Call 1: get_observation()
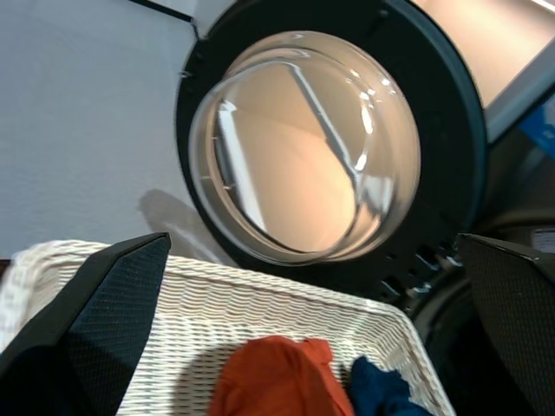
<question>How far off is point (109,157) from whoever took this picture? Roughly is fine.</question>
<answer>850 mm</answer>
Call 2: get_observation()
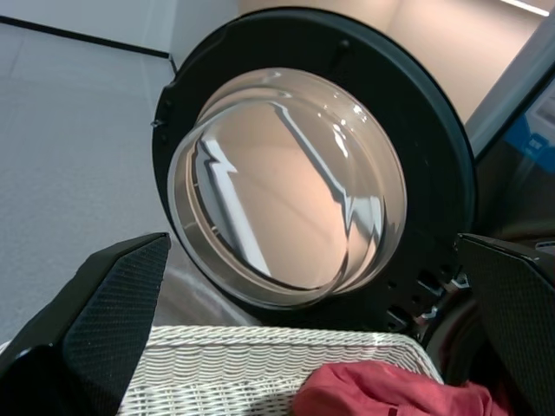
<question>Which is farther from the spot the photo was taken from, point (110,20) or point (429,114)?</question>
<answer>Point (110,20)</answer>
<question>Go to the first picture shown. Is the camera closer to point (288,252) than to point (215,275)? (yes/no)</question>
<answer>No</answer>
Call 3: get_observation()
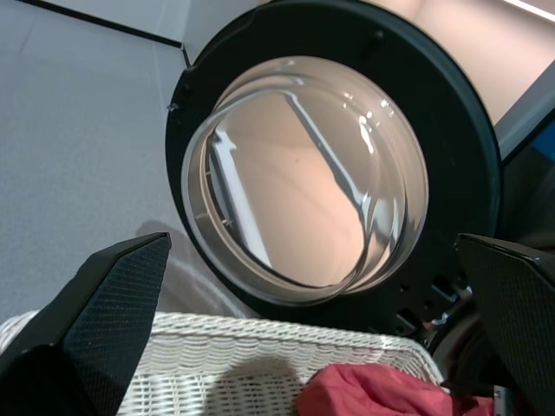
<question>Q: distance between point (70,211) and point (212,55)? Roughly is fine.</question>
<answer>555 mm</answer>
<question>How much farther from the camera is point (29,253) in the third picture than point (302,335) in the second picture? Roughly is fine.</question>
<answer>315 mm</answer>
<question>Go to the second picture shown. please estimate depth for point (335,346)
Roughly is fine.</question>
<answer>339 mm</answer>
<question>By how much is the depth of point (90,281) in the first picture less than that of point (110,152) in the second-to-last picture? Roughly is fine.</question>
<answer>932 mm</answer>
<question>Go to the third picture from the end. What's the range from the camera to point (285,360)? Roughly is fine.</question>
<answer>318 mm</answer>
